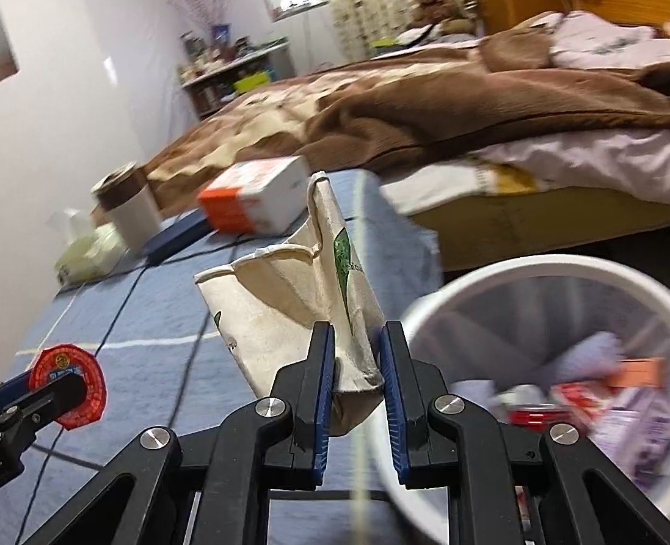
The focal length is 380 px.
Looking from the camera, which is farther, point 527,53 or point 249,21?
point 249,21

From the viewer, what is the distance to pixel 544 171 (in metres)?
0.574

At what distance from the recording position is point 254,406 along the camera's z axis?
0.081m

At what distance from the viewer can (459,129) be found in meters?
0.652

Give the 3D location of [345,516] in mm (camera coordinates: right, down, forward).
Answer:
(5, 142, 185)

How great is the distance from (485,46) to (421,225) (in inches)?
26.58

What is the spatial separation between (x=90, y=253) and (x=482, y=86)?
75.6 cm

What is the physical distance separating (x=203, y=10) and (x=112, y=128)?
1368 millimetres

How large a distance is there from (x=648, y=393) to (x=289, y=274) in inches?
9.10

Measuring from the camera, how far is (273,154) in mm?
759

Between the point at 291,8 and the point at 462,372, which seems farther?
the point at 291,8

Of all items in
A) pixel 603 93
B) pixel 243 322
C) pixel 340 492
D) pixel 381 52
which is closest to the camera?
pixel 243 322

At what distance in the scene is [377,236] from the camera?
1.401ft

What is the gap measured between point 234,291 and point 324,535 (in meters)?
0.150

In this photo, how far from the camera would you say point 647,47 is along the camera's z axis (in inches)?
28.20

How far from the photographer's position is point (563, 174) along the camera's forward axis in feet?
1.821

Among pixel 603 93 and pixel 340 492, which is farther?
pixel 603 93

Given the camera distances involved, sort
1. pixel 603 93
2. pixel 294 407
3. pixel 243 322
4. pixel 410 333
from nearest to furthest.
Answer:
pixel 294 407, pixel 243 322, pixel 410 333, pixel 603 93

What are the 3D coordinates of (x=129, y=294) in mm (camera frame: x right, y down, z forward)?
(-283, 35, 466)

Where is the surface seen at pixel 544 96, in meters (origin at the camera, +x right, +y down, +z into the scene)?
(0.379, -0.312, 0.551)

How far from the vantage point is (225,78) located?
2.379 metres

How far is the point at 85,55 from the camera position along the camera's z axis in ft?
4.706

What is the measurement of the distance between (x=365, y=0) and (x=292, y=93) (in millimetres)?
1373
